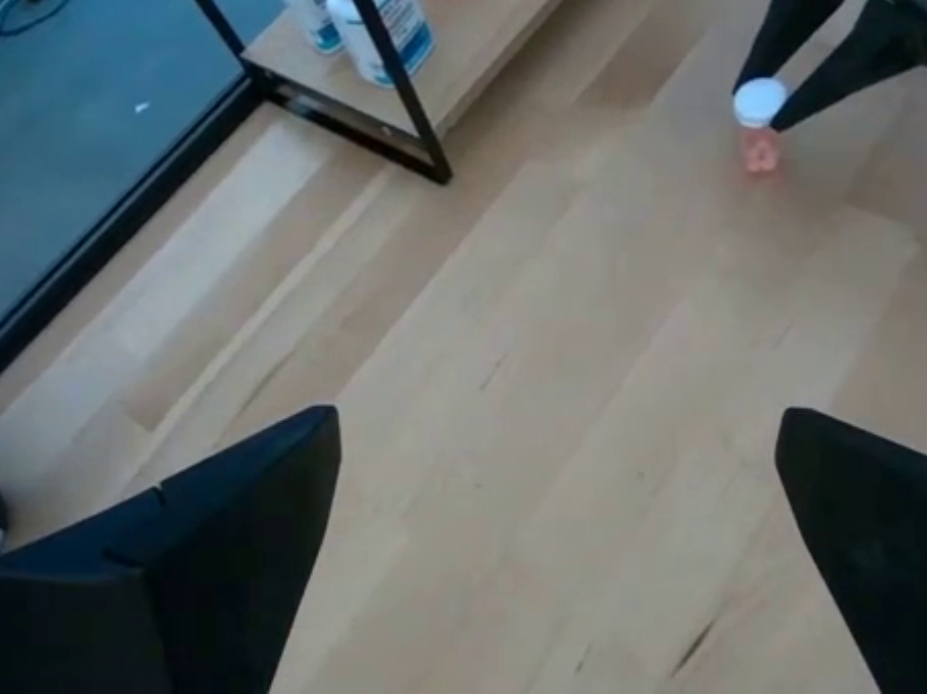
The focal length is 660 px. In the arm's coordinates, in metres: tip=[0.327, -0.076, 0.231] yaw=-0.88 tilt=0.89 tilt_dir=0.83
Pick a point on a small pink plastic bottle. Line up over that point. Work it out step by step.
Small pink plastic bottle: at (760, 98)
Spot straight below the gripper: (603, 623)
Error right in the image: about 0.105 m
Error up in the image: about 0.247 m
Image right, in the arm's axes = (cos(yaw), sin(yaw)) = (cos(-0.88), sin(-0.88)) = (0.637, -0.771)
Image up, in the arm's axes = (-sin(yaw), cos(yaw)) = (0.771, 0.637)
Move = error right * image right + error up * image up = 0.105 * (0.637, -0.771) + 0.247 * (0.771, 0.637) = (0.257, 0.076) m
New position = tip + move = (0.327, -0.076) + (0.257, 0.076) = (0.584, 0.000) m
Length of the move = sqrt(0.257^2 + 0.076^2) = 0.268 m
Lined up already (within 0.02 m)? 0.268 >= 0.02, so no
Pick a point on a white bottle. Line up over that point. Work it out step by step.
White bottle: at (415, 43)
Spot straight below the gripper: (603, 623)
Error right in the image: about -0.094 m
Error up in the image: about 0.350 m
Image right, in the arm's axes = (cos(yaw), sin(yaw)) = (cos(-0.88), sin(-0.88)) = (0.637, -0.771)
Image up, in the arm's axes = (-sin(yaw), cos(yaw)) = (0.771, 0.637)
Move = error right * image right + error up * image up = -0.094 * (0.637, -0.771) + 0.350 * (0.771, 0.637) = (0.210, 0.295) m
New position = tip + move = (0.327, -0.076) + (0.210, 0.295) = (0.537, 0.219) m
Length of the move = sqrt(0.210^2 + 0.295^2) = 0.362 m
Lined up already (within 0.02 m)? 0.362 >= 0.02, so no
